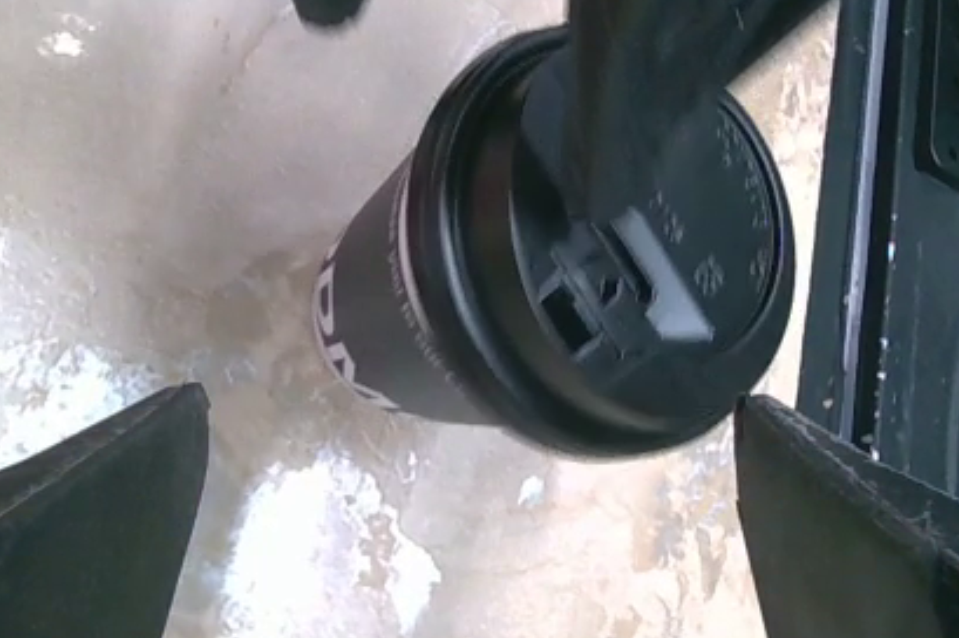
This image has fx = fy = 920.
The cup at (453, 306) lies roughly 1.9cm from the fingertips.
